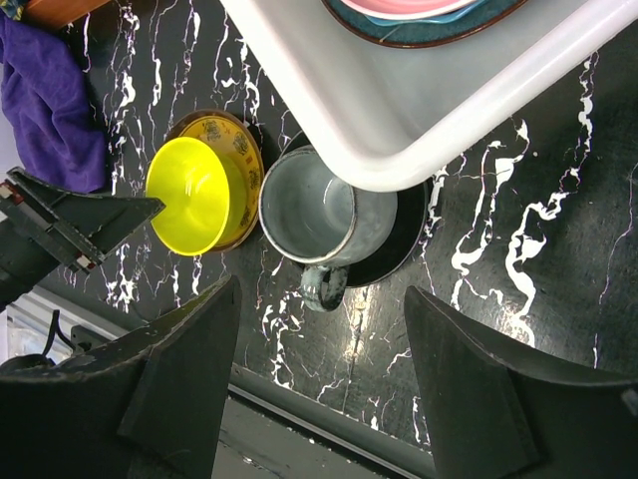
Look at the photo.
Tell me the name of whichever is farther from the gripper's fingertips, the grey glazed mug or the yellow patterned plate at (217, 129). The yellow patterned plate.
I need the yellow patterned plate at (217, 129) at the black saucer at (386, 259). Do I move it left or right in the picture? Right.
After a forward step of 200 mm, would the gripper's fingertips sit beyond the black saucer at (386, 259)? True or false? True.
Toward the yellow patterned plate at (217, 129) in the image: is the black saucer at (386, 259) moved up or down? Up.
